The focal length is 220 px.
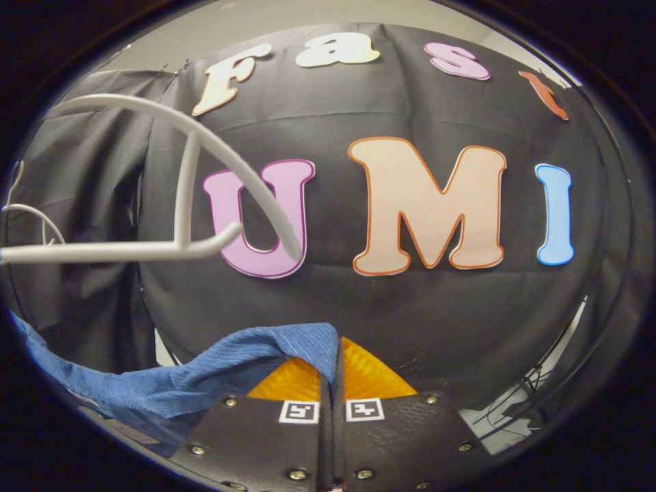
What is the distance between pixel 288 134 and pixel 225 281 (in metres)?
0.419

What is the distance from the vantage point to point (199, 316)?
1.697ft

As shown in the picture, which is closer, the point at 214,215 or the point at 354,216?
the point at 354,216

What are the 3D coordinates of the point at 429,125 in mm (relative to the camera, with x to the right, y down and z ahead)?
(214, -294, 358)

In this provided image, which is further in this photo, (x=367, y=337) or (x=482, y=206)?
(x=367, y=337)

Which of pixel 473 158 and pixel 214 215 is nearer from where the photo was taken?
pixel 473 158

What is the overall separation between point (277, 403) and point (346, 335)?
0.440m

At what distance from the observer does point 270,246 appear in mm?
474

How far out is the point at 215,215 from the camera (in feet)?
1.619

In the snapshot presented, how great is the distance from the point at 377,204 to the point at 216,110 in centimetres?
54.9

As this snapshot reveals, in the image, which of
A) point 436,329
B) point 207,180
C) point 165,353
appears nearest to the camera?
point 436,329

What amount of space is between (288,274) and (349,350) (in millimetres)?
360

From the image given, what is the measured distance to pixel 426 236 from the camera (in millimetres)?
395

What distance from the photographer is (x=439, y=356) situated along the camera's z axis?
42.7 cm

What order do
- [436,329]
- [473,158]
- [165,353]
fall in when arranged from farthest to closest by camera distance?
[165,353] → [436,329] → [473,158]

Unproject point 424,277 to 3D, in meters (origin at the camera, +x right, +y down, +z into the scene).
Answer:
(0.200, 0.074, 0.413)

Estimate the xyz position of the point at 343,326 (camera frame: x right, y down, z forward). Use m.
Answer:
(0.035, 0.209, 0.462)

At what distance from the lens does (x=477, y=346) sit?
0.403 metres

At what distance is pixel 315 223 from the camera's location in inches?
17.24

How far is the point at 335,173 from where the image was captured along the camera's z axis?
41.3cm

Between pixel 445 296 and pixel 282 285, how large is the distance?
364 millimetres

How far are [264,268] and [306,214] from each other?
0.170 metres

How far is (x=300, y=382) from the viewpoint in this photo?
0.278ft
